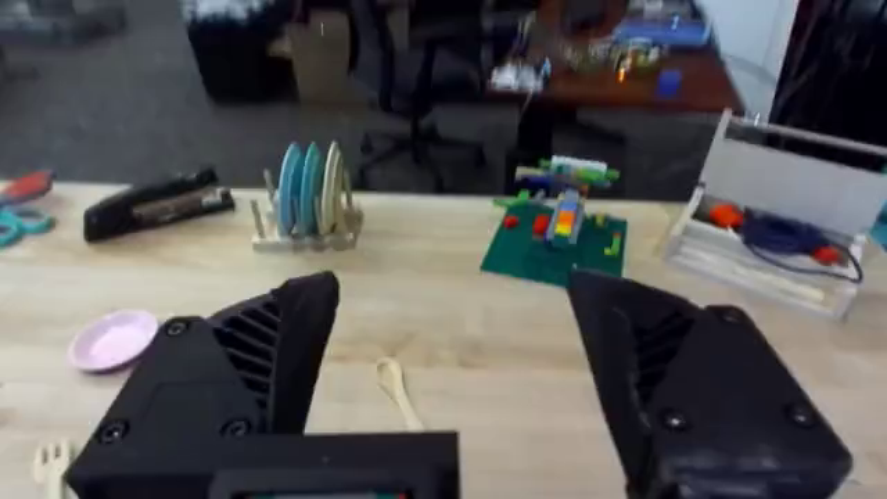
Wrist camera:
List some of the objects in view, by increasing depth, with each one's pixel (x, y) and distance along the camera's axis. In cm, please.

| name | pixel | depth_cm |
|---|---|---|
| wooden fork | [51, 459] | 41.3 |
| pink plate | [115, 340] | 50.8 |
| white wooden toolbox | [844, 201] | 56.4 |
| dark blue cable | [761, 233] | 57.3 |
| blue plate | [290, 180] | 57.8 |
| blue plate | [312, 172] | 58.1 |
| green building block baseplate | [516, 251] | 62.7 |
| teal scissors | [17, 221] | 66.0 |
| black stapler | [180, 197] | 68.1 |
| black office chair | [408, 83] | 217.3 |
| cardboard box | [318, 51] | 320.0 |

